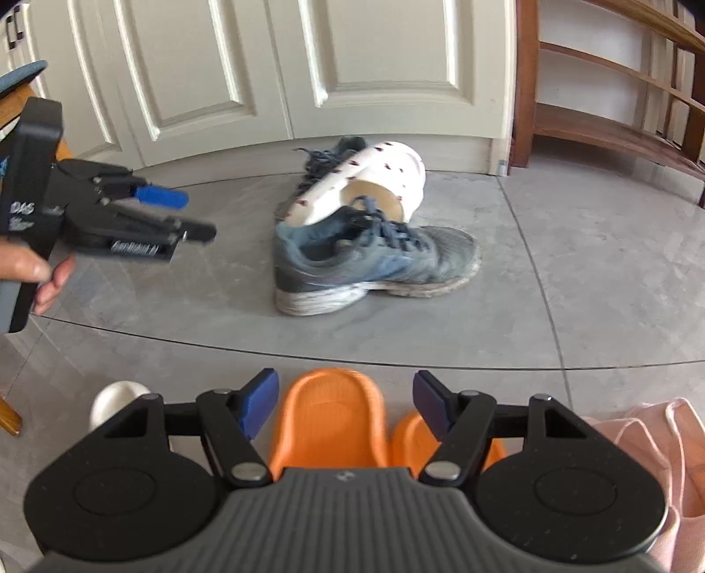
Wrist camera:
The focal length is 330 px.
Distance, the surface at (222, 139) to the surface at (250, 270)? roughly 35cm
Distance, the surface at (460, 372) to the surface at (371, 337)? roughly 10cm
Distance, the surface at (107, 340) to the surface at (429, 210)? roughly 53cm
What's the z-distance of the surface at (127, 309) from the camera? roughly 41cm
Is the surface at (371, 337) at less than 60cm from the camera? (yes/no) yes
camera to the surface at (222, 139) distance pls roughly 58cm
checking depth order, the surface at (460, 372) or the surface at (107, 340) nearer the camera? the surface at (460, 372)
